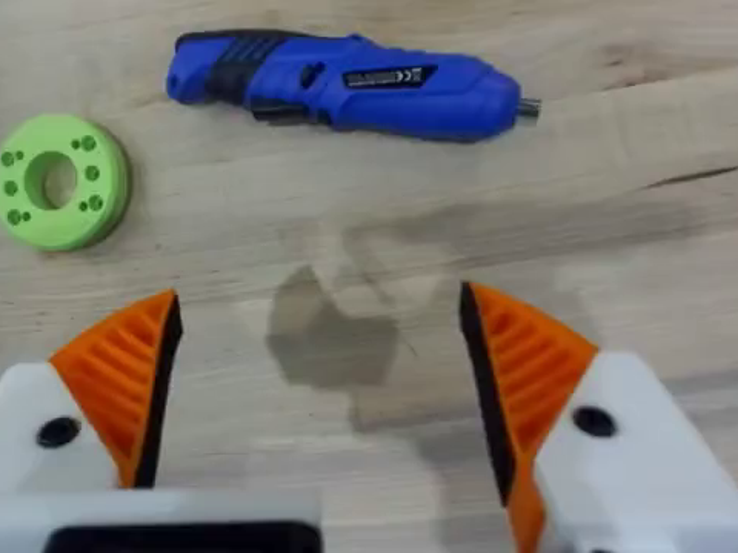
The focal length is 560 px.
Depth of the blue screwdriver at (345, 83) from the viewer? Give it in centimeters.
30.8 cm.
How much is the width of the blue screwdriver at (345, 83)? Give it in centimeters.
5.2 cm.
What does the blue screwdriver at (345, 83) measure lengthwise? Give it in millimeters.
217 mm.
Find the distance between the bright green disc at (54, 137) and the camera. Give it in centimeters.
35.8 cm.
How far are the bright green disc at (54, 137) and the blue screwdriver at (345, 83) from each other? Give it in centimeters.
18.9 cm.
